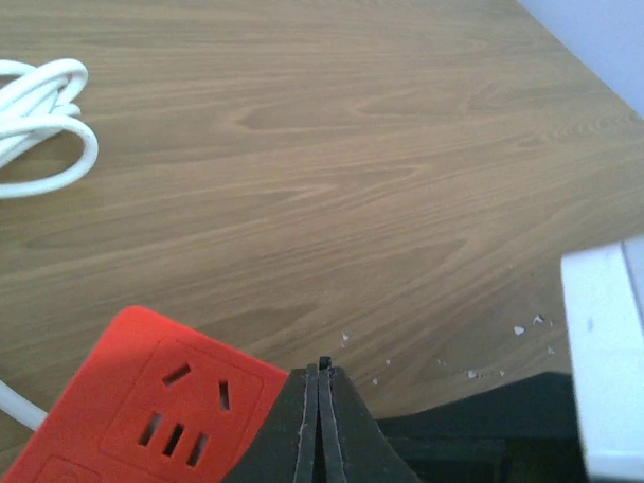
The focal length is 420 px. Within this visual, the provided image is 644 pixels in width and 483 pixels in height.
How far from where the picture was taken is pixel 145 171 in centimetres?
25.1

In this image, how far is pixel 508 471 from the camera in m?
0.104

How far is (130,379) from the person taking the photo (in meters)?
0.099

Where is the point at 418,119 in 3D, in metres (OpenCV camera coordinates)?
(0.089, -0.112, 0.382)

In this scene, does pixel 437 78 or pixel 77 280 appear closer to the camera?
pixel 77 280

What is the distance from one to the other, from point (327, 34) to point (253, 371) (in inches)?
15.17

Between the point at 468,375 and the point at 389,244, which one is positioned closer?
the point at 468,375

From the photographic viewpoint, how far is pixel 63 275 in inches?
7.92

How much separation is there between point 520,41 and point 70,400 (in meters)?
0.661

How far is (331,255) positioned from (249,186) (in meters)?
0.070

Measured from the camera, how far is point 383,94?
0.385 meters

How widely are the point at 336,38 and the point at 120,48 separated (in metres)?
0.205

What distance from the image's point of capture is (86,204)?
0.741 ft

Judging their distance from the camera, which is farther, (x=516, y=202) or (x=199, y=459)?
(x=516, y=202)

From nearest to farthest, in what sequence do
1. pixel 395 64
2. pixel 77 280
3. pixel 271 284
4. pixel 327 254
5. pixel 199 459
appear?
pixel 199 459 < pixel 77 280 < pixel 271 284 < pixel 327 254 < pixel 395 64

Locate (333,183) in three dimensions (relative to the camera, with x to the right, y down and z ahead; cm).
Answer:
(0.8, -4.1, 29.9)

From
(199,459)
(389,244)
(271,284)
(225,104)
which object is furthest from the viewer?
(225,104)

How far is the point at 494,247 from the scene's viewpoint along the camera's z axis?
1.049 feet

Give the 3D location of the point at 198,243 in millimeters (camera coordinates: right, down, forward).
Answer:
(-70, 1, 237)

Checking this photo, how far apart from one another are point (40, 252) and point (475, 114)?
0.390 m

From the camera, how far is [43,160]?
232 millimetres

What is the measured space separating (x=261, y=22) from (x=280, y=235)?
236 mm

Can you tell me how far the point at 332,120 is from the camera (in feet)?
1.110
